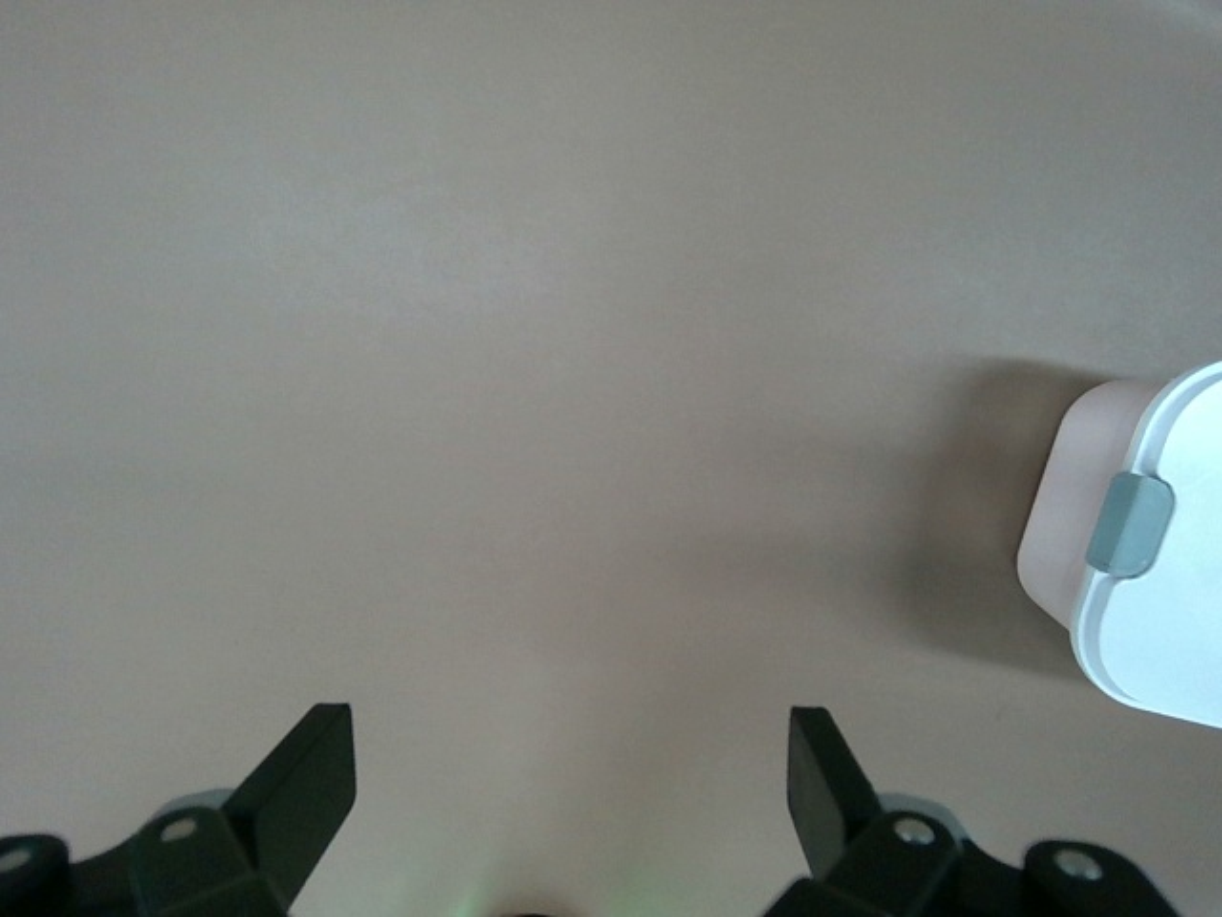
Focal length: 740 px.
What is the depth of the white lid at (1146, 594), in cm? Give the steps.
Physical size ≈ 19.8 cm
Endpoints: (1146, 411), (1146, 707)
Size in pixels = 707 − 411 = 296 px
Depth = focal length × physical size / size in pixels = 740 × 19.8 / 296 = 49.5 cm
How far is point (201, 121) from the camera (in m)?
0.58
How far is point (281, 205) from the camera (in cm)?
58.6
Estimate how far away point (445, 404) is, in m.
0.61
